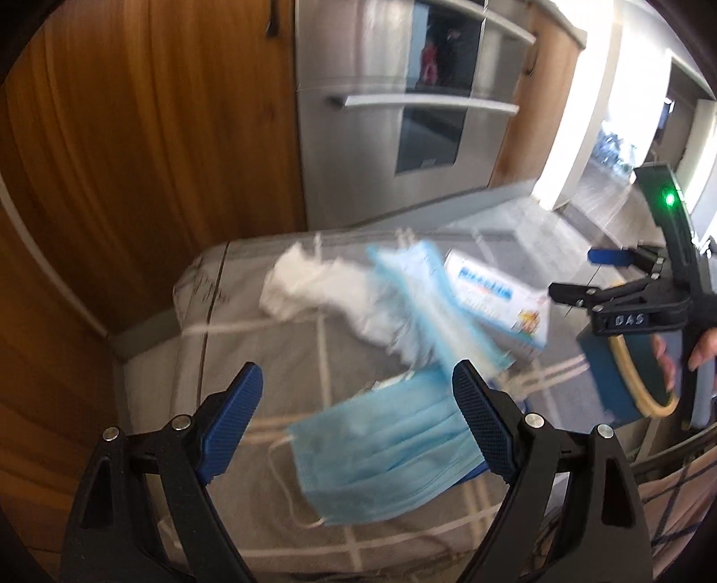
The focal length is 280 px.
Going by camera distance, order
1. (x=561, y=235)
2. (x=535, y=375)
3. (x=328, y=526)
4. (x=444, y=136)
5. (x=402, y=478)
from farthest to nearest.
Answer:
(x=561, y=235) > (x=444, y=136) > (x=535, y=375) > (x=328, y=526) > (x=402, y=478)

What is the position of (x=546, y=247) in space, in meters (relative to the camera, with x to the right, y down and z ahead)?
(0.657, -0.161, 0.773)

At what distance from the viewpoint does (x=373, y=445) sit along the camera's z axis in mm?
159

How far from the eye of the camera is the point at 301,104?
32.8cm

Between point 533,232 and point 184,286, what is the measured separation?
1.027 m

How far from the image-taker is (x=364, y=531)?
0.172m

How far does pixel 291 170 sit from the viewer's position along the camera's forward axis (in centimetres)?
40.8

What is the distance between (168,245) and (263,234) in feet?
0.573

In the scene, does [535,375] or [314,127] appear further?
[314,127]

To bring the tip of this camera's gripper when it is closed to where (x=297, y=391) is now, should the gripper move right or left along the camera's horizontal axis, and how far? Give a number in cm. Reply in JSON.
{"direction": "left", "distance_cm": 5.5}

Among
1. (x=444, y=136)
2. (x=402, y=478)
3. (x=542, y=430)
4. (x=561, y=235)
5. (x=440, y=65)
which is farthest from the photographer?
(x=561, y=235)

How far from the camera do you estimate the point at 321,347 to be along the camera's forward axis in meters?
0.285

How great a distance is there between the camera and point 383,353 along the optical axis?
284 mm

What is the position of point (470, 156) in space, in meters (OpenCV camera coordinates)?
(0.301, -0.357, 0.607)

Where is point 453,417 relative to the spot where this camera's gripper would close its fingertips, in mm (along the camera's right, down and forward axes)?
(72, 56, 48)

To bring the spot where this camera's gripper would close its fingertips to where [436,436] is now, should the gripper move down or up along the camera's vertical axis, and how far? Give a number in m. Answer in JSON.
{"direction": "down", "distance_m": 0.064}

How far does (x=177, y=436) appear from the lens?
60 mm

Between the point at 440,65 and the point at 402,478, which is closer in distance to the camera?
the point at 402,478

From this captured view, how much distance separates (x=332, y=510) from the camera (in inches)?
5.66

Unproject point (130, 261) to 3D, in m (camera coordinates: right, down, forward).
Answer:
(-0.368, -0.053, 0.340)

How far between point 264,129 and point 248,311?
257 millimetres

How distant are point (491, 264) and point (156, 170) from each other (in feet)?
1.628

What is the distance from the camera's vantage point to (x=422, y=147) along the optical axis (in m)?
0.512

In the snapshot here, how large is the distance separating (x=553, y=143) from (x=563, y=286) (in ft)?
3.466

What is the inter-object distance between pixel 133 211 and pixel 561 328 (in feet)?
2.080

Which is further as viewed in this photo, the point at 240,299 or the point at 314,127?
the point at 314,127

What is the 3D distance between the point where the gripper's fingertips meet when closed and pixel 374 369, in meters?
0.149
